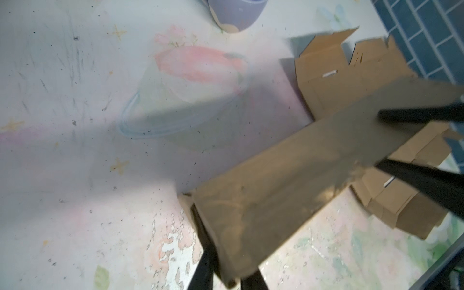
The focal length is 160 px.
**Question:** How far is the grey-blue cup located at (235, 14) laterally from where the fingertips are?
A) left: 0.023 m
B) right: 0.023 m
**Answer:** B) right: 0.023 m

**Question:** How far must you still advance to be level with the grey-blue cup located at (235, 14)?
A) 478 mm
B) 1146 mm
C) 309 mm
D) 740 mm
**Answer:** C) 309 mm

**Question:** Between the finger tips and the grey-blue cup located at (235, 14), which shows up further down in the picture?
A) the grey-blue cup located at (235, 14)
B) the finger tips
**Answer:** B) the finger tips

